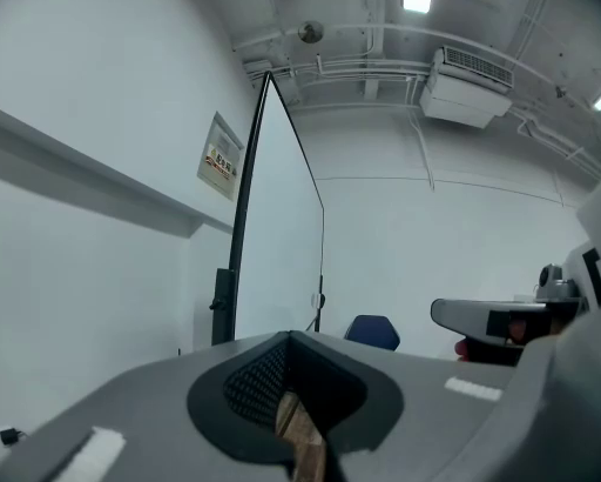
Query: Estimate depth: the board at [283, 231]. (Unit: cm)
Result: About 54.3cm
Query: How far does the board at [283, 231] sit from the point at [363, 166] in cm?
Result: About 162.8cm
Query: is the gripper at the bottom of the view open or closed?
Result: it looks partly open, with something brown between its jaws.
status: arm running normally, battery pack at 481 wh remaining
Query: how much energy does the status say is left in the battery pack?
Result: 481 wh
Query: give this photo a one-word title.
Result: workroom
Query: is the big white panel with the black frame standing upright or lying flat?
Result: it's standing upright.
